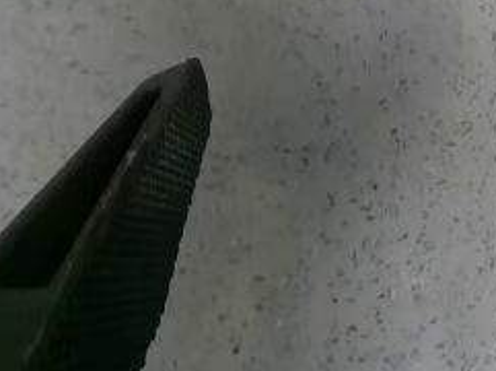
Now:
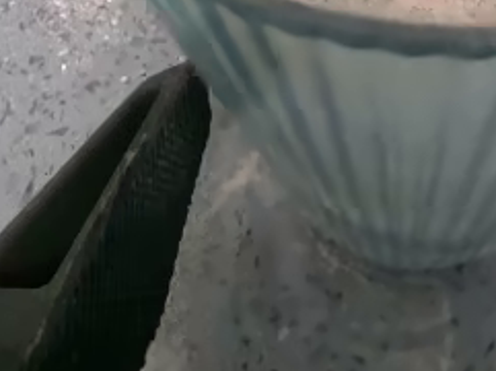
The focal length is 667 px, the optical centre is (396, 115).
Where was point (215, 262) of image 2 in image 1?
out of view
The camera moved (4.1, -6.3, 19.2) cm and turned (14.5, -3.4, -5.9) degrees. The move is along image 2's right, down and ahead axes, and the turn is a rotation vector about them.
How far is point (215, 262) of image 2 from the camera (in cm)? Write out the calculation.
Match in image 1: out of view, so can't triangulate
Depth ≈ 14.7 cm
